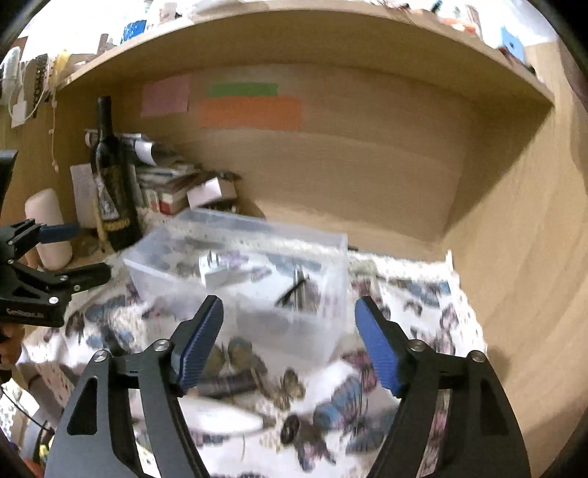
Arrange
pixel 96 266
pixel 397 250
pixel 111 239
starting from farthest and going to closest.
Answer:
pixel 397 250 > pixel 111 239 > pixel 96 266

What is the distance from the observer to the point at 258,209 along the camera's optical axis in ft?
1.50

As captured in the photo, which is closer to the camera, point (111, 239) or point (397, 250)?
point (111, 239)

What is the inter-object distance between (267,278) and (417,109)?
1.249 feet

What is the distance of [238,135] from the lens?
15.39 inches

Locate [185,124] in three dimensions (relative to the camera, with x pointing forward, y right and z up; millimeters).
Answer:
(396, -218, 253)

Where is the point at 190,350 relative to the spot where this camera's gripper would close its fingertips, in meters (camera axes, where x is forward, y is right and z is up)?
(-0.061, -0.036, -0.001)

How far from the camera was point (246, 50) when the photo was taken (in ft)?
0.78

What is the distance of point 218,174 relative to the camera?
40.8 cm

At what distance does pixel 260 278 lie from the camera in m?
0.33

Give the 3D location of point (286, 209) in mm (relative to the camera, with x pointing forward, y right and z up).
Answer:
(446, -3, 67)

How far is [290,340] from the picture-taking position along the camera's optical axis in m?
0.21

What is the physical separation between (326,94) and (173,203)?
33.2 cm

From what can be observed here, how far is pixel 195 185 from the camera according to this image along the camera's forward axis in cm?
37.9

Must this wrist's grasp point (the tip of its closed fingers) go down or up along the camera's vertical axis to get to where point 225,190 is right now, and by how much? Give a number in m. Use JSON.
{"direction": "up", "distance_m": 0.134}

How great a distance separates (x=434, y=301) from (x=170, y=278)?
371 millimetres

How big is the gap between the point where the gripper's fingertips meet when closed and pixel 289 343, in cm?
10.6

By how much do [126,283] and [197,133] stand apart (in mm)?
318

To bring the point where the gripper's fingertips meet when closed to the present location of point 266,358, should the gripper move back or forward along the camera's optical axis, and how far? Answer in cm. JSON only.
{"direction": "forward", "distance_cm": 8.9}

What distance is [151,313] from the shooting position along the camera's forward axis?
24.2 centimetres

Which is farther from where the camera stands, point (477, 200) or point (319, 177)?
point (319, 177)

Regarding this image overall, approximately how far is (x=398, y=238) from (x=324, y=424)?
14.47 inches

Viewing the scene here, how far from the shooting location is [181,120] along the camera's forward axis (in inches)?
15.42

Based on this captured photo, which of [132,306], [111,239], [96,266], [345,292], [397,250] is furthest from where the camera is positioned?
[397,250]

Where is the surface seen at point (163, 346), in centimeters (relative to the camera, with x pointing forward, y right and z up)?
(6.7, -4.5, -3.7)

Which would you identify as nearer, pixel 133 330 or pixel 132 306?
pixel 133 330

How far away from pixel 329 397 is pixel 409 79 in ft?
1.51
